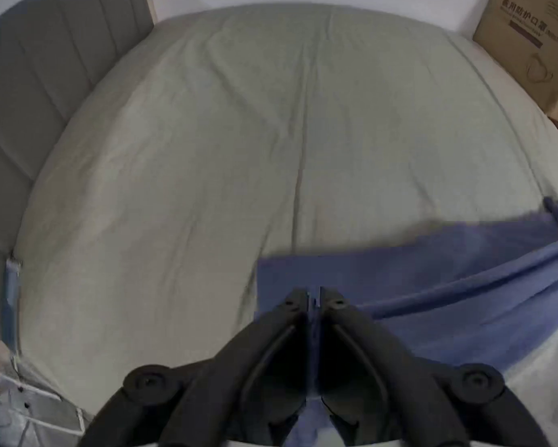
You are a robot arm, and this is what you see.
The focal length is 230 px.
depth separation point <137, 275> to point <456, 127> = 7.3 centimeters
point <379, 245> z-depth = 22.5 centimeters
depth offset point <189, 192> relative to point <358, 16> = -27.2 centimeters
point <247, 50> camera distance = 40.6 centimeters
